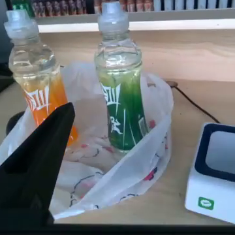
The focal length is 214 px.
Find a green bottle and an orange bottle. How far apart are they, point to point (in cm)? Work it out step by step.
Green bottle: at (121, 85), depth ≈ 32.0 cm
Orange bottle: at (39, 85), depth ≈ 33.6 cm
Offset in the image plane ≈ 13.1 cm
Depth offset = 33.6 - 32.0 = 1.6 cm
Straight-line distance = sqrt(offset in the image plane^2 + depth offset^2) = sqrt(13.1^2 + 1.6^2) = 13.2 cm
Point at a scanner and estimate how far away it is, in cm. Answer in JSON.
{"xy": [232, 176], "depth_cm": 27.3}
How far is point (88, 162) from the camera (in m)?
0.396
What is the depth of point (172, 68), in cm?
65.7
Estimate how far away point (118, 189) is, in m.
0.308
